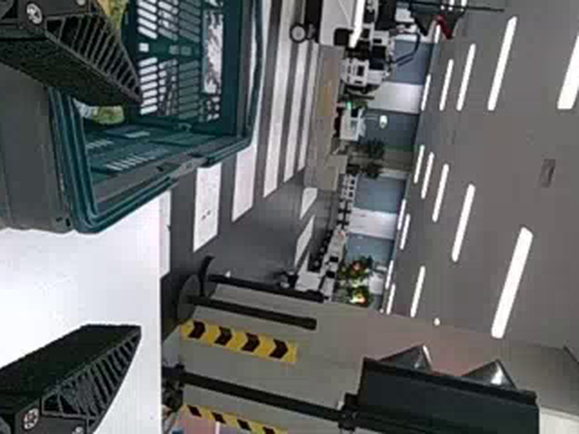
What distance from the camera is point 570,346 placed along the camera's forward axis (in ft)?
9.26

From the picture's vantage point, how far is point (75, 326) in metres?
0.45

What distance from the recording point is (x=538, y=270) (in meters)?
3.49

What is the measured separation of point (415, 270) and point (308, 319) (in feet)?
25.14

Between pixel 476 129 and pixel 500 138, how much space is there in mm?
1360

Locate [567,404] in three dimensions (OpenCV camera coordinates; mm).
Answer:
(1628, 1100, 2288)

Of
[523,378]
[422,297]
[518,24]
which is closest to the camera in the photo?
[523,378]

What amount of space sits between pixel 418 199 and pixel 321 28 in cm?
780.8

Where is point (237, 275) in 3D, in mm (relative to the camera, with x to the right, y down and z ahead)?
(-494, 565, 3772)

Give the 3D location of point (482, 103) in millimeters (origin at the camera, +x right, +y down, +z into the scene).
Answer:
(3133, -1842, 6347)

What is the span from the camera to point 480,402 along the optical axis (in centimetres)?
161.2

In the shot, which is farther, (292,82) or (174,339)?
(292,82)

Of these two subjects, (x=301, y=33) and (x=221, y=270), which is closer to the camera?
(x=221, y=270)

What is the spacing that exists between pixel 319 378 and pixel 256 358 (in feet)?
1.41

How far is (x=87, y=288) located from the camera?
0.47 meters

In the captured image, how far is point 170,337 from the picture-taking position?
98.61 inches

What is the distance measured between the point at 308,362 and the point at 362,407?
86.0 cm

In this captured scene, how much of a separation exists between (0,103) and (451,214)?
7630mm

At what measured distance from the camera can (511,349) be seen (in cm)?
280.9

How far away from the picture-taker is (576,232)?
3.00 metres

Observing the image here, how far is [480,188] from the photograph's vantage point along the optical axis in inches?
222.34

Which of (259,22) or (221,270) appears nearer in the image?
(259,22)

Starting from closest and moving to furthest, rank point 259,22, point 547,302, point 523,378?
1. point 259,22
2. point 523,378
3. point 547,302
